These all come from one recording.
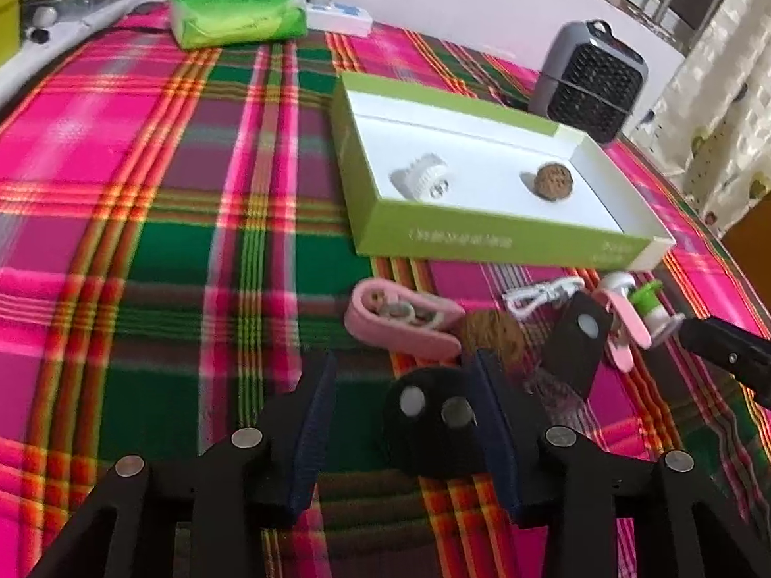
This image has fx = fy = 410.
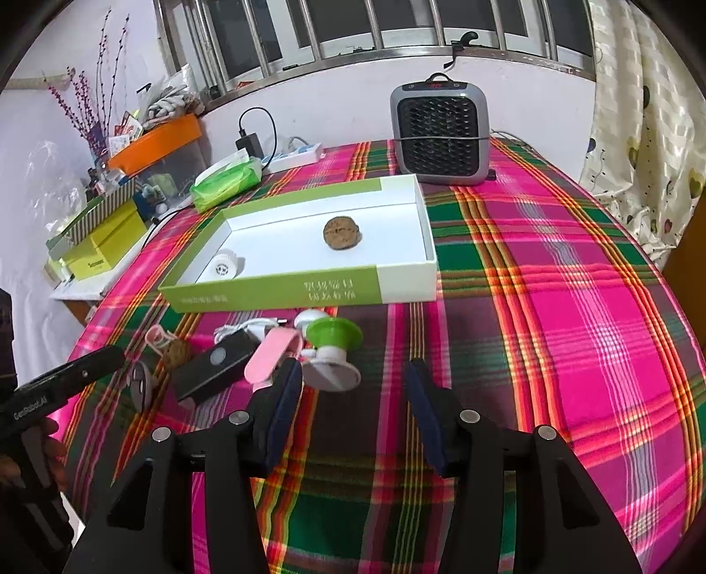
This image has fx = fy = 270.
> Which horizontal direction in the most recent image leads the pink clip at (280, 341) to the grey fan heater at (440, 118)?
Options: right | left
right
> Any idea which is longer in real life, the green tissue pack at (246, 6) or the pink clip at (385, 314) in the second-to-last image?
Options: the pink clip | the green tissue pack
the green tissue pack
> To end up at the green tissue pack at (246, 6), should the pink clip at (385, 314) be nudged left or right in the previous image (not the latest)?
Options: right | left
left
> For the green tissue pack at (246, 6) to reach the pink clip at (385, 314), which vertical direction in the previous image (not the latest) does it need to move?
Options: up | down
down
